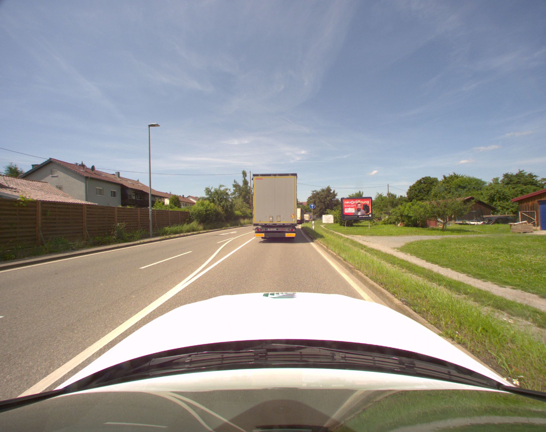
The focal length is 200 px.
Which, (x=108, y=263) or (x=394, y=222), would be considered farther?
(x=394, y=222)

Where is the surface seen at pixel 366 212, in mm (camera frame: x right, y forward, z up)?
(11255, 25773, 282)

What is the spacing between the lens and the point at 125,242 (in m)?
11.9

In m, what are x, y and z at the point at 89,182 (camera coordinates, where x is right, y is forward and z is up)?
(-27.48, 30.04, 4.65)

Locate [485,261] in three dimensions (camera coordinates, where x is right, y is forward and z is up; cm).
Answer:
(773, 759, -172)

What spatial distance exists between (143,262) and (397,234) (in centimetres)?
2127

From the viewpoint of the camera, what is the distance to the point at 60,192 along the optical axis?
81.1 ft

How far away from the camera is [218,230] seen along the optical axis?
22.5 meters

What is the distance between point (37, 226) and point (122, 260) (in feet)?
13.9

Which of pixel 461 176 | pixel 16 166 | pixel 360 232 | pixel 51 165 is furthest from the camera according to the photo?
pixel 461 176

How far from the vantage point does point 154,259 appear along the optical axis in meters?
7.58

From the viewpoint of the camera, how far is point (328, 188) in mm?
48786

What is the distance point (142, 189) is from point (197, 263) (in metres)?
41.5

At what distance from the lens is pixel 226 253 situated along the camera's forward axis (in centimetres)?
878

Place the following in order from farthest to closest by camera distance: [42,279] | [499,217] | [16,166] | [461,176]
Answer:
1. [461,176]
2. [16,166]
3. [499,217]
4. [42,279]

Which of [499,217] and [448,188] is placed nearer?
[499,217]

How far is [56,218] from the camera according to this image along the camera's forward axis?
351 inches

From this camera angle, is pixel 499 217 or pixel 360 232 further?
pixel 499 217

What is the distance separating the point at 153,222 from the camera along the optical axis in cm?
1560

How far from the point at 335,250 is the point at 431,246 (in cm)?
666

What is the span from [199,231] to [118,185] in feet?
83.8

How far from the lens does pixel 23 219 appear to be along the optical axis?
7782 mm

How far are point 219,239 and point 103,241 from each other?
20.4ft
